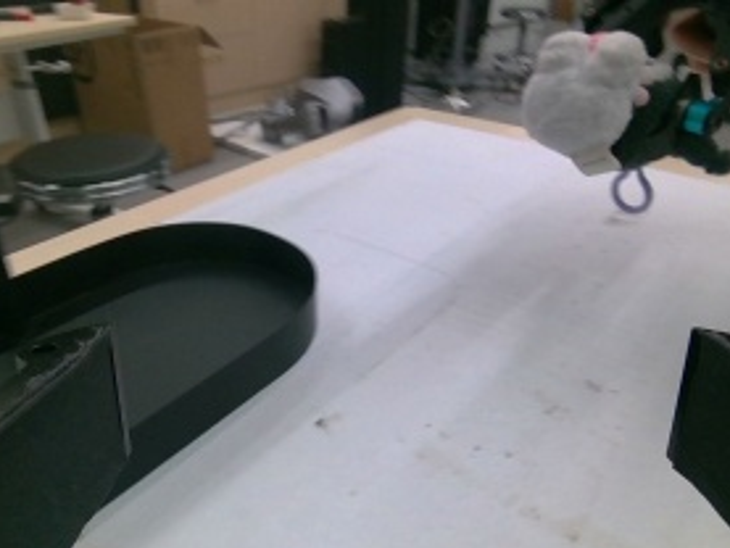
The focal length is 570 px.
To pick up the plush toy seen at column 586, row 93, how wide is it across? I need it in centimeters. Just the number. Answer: 4.7
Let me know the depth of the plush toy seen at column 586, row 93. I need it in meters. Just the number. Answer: 0.249
